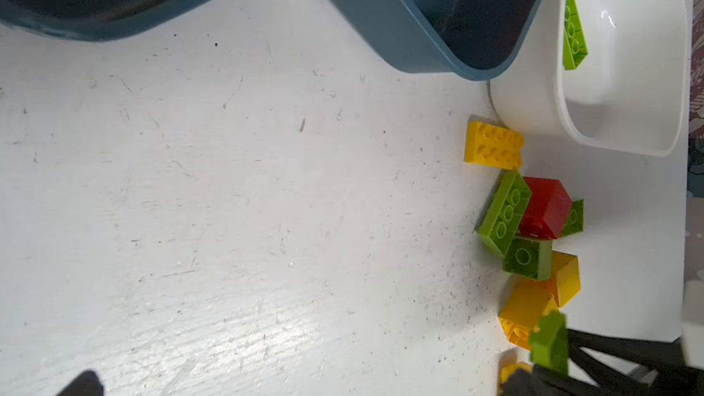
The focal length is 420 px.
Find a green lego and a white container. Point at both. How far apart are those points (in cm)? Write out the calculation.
Green lego: pixel (512, 195), depth: about 36.4 cm
White container: pixel (616, 102), depth: about 46.4 cm
Gap in the image plane: about 18.6 cm
Depth gap = 46.4 - 36.4 = 10.0 cm
Total distance = sqrt(gap in the image plane^2 + depth gap^2) = sqrt(18.6^2 + 10.0^2) = 21.1 cm
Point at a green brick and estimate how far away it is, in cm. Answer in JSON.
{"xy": [549, 337], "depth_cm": 29.9}
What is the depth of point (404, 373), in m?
0.313
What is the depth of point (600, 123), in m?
0.459
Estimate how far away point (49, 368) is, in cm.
19.0
